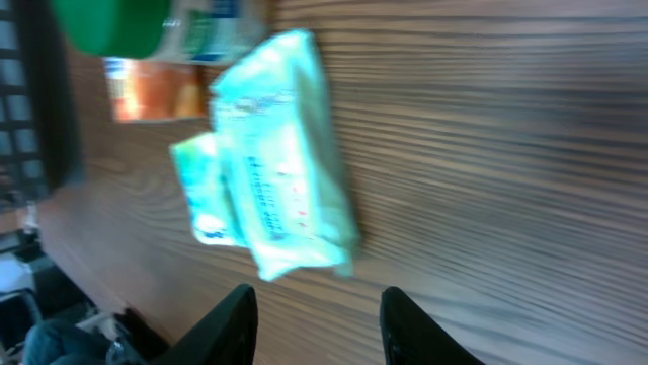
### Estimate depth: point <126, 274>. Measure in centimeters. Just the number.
40.7

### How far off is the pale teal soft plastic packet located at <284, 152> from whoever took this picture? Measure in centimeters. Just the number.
16.7

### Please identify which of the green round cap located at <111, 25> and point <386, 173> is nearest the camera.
green round cap located at <111, 25>

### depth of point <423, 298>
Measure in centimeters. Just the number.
16.4

